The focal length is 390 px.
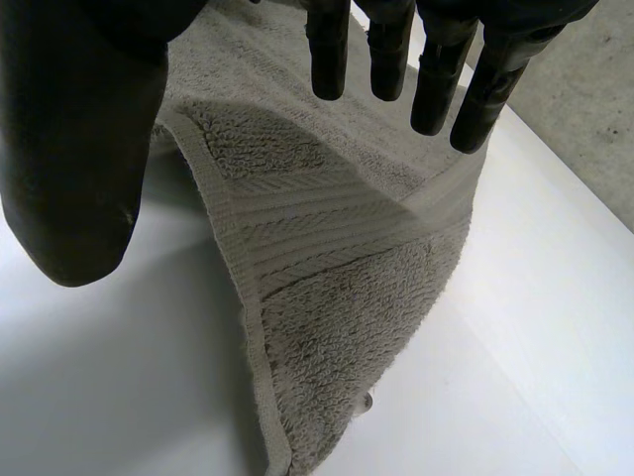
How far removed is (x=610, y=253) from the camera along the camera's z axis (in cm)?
47.7

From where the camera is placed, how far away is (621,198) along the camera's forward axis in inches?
23.57

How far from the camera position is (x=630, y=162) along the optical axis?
582 mm

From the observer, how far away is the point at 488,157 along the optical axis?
1.492 feet

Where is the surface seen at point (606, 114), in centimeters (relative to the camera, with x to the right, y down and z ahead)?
(44.6, -18.3, 58.8)

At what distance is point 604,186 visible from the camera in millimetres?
609

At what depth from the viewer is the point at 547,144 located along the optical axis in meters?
0.646

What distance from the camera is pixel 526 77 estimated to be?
64.7 centimetres

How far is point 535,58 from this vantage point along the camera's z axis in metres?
0.633

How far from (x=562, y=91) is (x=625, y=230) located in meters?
0.237

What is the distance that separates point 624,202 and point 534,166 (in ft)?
0.644

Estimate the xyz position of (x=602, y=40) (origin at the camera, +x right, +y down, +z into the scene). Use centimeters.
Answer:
(42.9, -28.8, 57.3)

